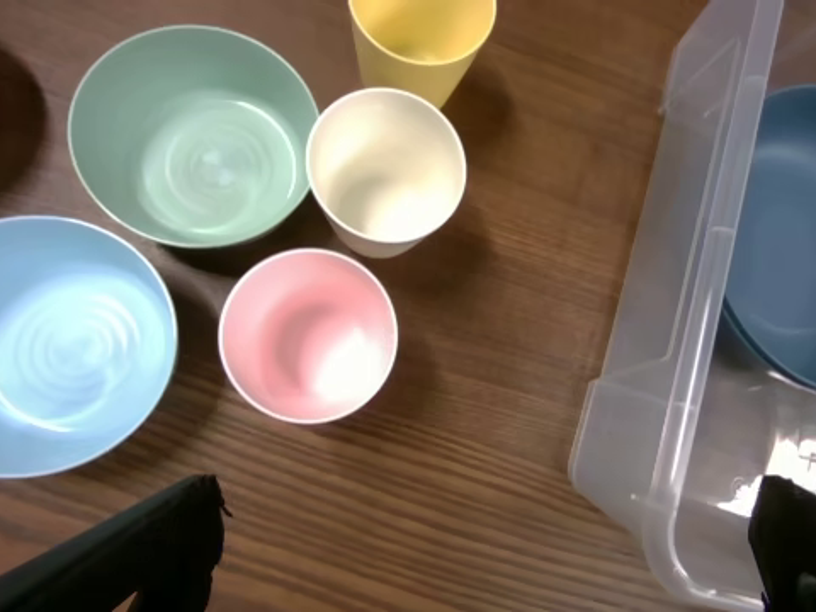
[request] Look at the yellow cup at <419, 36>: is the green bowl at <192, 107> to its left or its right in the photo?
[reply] Left
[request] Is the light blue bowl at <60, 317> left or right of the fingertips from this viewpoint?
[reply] Left
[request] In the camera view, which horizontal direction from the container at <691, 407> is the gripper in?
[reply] Left
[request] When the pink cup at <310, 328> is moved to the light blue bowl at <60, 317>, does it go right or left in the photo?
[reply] Left
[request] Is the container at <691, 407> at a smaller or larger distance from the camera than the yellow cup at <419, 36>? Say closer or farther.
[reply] Closer
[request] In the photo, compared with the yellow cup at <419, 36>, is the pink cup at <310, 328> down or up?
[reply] Down
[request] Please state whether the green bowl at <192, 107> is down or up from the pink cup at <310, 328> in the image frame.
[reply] Up
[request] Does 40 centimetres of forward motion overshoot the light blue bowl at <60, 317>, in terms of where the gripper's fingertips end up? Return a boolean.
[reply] True
